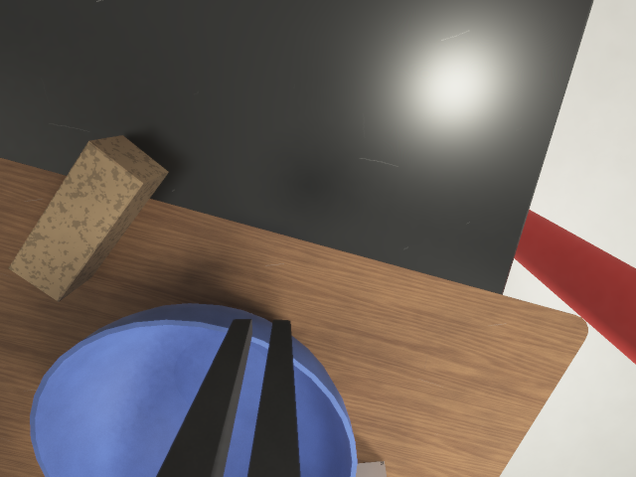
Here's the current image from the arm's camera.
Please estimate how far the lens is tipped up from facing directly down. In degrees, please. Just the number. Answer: 20
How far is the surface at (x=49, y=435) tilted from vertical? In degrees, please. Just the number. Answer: 8
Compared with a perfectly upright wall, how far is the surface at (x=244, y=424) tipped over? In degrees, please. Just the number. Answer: 76
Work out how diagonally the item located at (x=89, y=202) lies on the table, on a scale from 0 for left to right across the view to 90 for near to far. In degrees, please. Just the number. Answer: 49
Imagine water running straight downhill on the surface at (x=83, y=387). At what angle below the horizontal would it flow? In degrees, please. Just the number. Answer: 60
